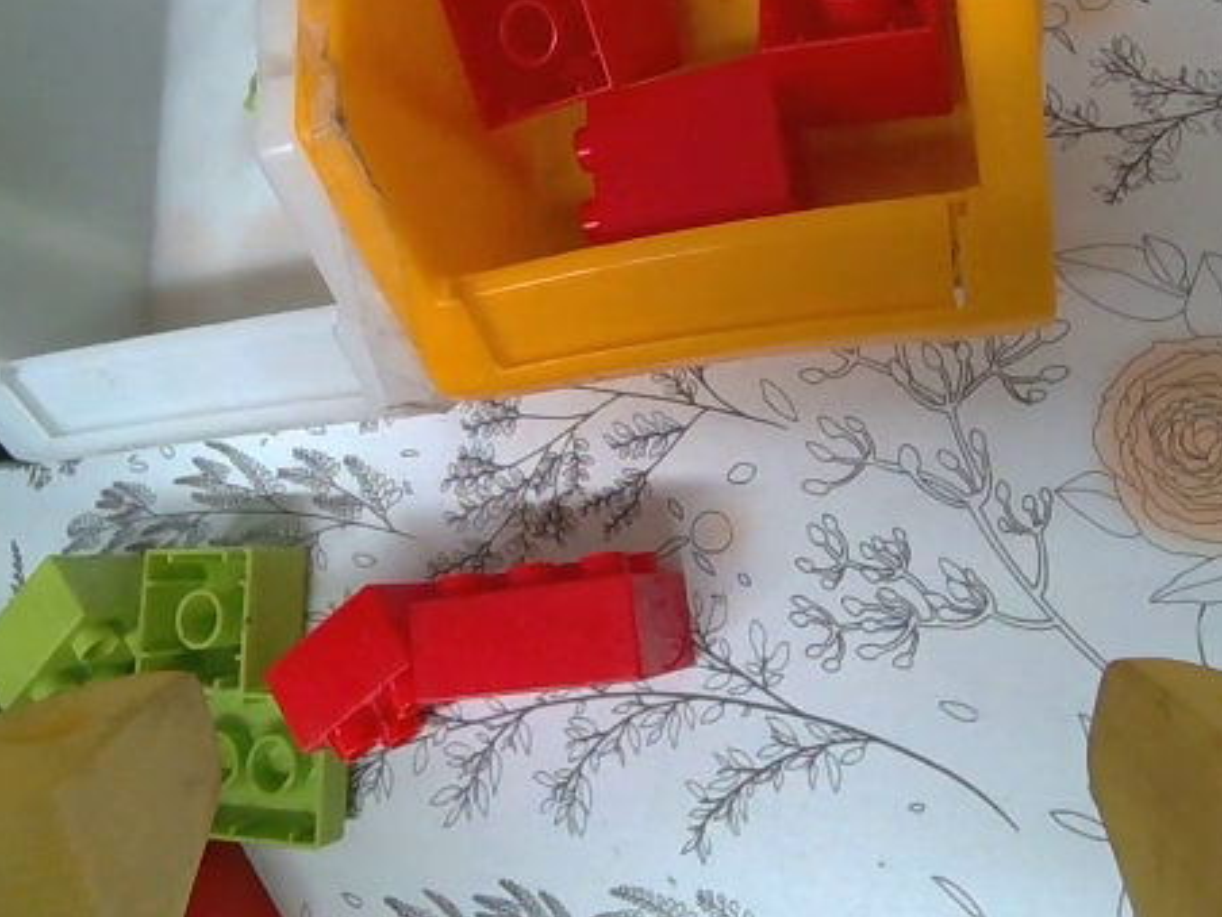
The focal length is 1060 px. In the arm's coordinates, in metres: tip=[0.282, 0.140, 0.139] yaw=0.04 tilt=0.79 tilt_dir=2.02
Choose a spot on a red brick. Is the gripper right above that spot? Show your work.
Red brick: pixel (525, 634)
Going straight down, the gripper lands at: (888, 654)
Gap right in the image ≈ -0.062 m
Gap up in the image ≈ 0.005 m
Image right, in the arm's axes = (cos(yaw), sin(yaw)) = (cos(0.04), sin(0.04)) = (0.999, 0.040)
Image up, in the arm's axes = (-sin(yaw), cos(yaw)) = (-0.040, 0.999)
Move = gap right * image right + gap up * image up = -0.062 * (0.999, 0.040) + 0.005 * (-0.040, 0.999) = (-0.062, 0.003) m
Goal = tip + move = (0.282, 0.140) + (-0.062, 0.003) = (0.220, 0.143) m
Length of the move = sqrt((-0.062)^2 + 0.003^2) = 0.062 m
Lined up (within 0.02 m)? 0.062 >= 0.02, so no
